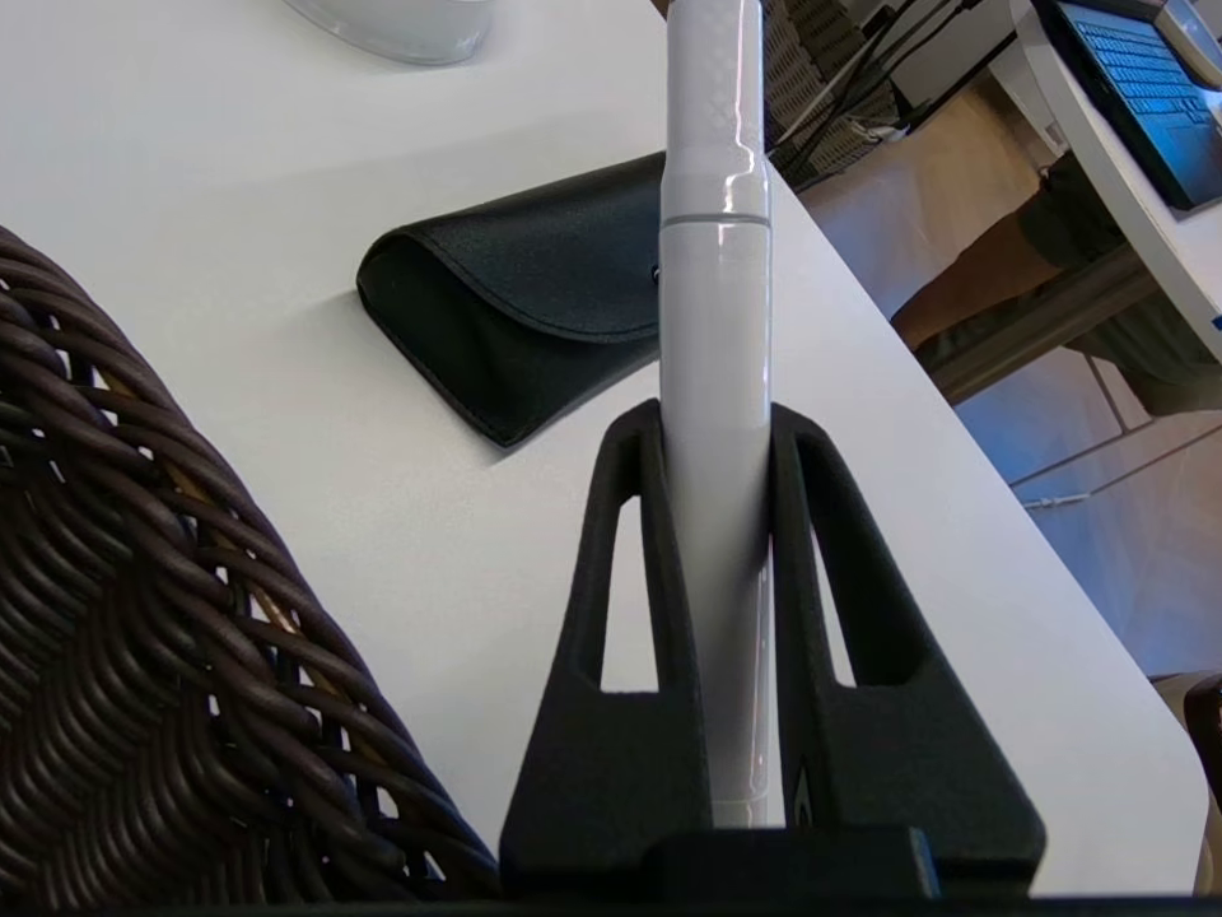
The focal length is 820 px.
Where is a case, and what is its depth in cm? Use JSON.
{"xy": [518, 307], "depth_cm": 25.5}
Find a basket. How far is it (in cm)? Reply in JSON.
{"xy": [23, 510], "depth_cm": 12.3}
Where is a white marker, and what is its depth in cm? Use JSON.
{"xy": [714, 294], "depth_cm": 11.5}
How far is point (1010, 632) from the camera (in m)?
0.375
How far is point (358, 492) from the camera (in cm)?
23.5
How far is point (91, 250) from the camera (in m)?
0.226
